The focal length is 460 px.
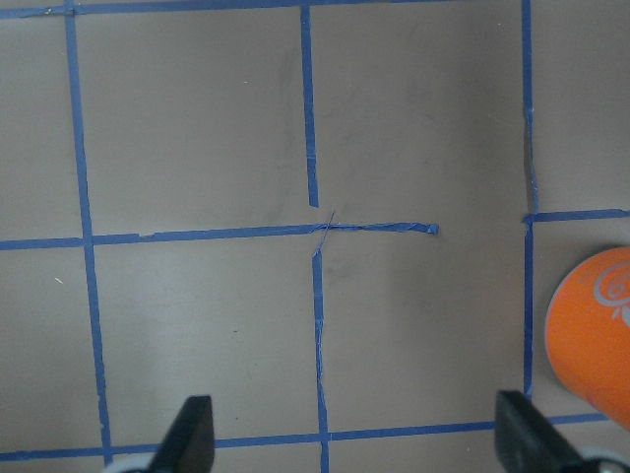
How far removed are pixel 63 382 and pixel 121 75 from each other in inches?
13.32

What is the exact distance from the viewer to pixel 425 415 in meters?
0.521

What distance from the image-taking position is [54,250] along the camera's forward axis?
48.8cm

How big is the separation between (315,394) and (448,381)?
151 millimetres

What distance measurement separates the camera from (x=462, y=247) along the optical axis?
505 mm

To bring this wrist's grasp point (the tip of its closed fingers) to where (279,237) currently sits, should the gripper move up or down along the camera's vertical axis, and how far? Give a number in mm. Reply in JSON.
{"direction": "up", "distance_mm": 58}

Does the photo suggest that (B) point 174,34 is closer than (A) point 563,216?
Yes

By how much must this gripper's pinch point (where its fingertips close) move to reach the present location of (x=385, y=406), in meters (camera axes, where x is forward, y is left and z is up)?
(0.358, -0.066, -0.133)

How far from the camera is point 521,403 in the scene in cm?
13.3

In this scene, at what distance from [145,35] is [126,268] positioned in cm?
24.4

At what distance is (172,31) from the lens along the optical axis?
472 millimetres

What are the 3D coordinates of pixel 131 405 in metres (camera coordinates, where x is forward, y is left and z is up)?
(0.507, 0.205, -0.186)

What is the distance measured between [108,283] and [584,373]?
494mm

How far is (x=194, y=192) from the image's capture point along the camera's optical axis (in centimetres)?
48.8

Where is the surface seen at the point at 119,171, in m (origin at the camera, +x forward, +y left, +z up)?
(0.483, 0.208, 0.070)

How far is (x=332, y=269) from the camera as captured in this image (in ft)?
1.646

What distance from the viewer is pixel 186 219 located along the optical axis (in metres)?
0.491

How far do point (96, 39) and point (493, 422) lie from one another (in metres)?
0.601

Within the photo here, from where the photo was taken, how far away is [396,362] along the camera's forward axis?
51.4 cm

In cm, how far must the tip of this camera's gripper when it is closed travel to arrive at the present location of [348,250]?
34.4

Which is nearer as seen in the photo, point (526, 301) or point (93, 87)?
point (93, 87)

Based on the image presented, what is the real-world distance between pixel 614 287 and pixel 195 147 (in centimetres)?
43.8

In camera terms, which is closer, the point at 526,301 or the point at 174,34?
the point at 174,34

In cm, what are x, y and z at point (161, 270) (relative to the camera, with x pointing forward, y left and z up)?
(49.5, 16.7, -3.5)

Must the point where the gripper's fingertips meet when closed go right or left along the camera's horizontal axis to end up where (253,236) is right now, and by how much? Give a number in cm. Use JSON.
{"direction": "left", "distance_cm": 8.0}
